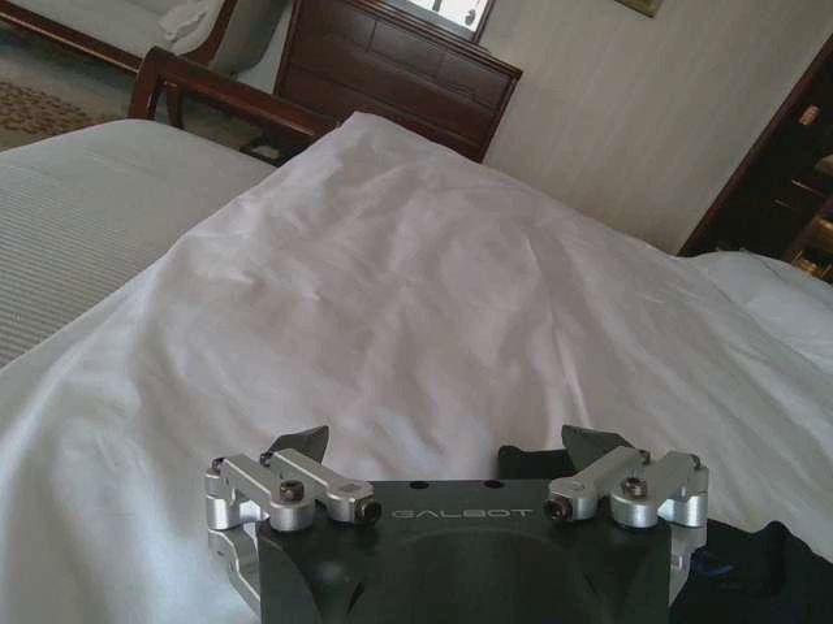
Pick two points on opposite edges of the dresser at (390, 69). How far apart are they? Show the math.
Actual span ≈ 114.8 cm
Opposite edges: (287, 39), (507, 103)
Apparent span = √((507 − 287)² + (103 − 39)²) = 229 px
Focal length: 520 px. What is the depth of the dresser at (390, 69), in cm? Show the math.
Distance from the camera = focal length × actual span / apparent span = 520 × 114.8 / 229 = 260.7 cm
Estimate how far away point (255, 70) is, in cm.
286.1
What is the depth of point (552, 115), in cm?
311.3
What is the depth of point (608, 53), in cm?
294.8
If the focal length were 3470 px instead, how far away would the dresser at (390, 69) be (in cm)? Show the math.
Distance from the camera = focal length × actual span / apparent span = 3470 × 114.8 / 229 = 1739.5 cm
